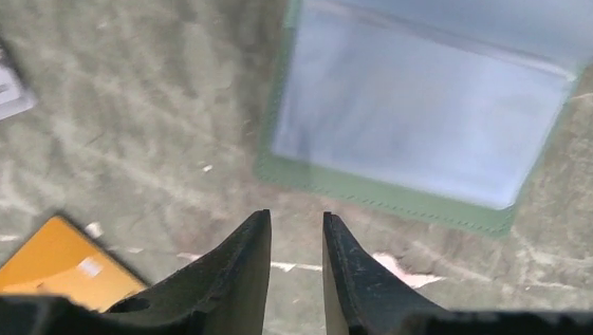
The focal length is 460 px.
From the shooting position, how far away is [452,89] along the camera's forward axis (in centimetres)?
15.7

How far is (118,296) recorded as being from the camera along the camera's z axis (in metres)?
0.209

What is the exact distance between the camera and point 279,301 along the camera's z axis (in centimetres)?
20.8

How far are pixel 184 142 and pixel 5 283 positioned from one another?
0.372 feet

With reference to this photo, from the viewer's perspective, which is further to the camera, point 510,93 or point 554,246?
point 554,246

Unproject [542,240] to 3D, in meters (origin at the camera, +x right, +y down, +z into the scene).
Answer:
(0.103, 0.030, 0.185)

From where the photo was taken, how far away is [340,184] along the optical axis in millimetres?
182

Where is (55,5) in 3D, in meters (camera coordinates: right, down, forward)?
(-0.085, -0.057, 0.163)

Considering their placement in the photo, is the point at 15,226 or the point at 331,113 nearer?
the point at 331,113

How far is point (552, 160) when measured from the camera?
0.171 meters

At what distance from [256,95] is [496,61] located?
85 mm

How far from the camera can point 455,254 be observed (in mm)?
191

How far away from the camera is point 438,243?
0.622 ft

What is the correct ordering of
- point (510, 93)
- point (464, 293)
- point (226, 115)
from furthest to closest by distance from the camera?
point (464, 293) → point (226, 115) → point (510, 93)

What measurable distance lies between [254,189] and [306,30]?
0.217ft

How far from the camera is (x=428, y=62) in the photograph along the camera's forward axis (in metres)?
0.154

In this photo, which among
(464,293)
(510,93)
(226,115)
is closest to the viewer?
(510,93)

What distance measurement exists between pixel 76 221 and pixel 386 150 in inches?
5.29

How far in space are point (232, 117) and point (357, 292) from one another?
0.108 metres

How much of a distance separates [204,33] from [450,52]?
0.086m

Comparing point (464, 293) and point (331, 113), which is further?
point (464, 293)

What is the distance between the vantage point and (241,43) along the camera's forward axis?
0.535 ft

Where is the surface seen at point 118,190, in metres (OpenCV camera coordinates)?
(-0.073, 0.010, 0.191)
